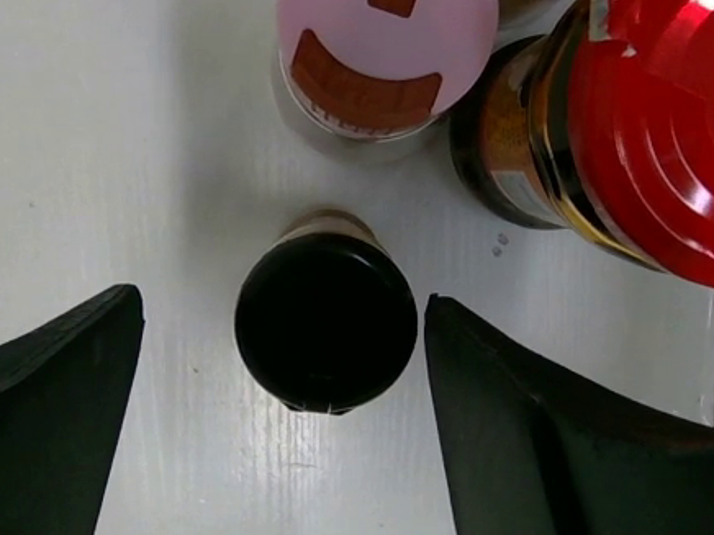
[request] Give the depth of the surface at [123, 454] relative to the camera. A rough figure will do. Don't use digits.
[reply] Two hundred fifty-one millimetres.
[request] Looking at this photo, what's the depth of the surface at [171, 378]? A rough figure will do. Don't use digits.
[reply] Two hundred forty-eight millimetres.
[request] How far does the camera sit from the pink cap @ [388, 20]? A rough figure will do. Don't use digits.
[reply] One hundred thirty-one millimetres.
